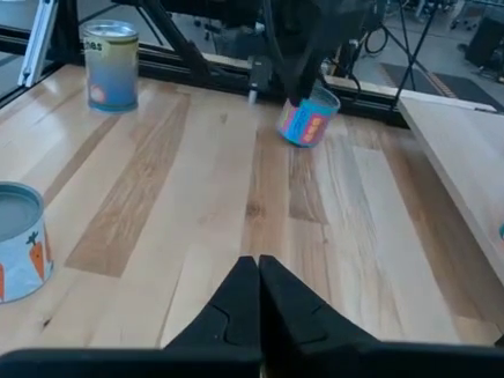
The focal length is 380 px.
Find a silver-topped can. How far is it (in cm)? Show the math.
Location: (109, 35)
Endpoints: (86, 65), (136, 65)
Span in pixels = 136 - 86 = 50 px
True span ≈ 6.4 cm
Depth = focal length · true span / span in pixels = 380 · 6.4 / 50 = 48.6 cm
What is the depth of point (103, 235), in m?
0.331
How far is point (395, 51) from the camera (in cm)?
368.7
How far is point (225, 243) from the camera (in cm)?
34.3
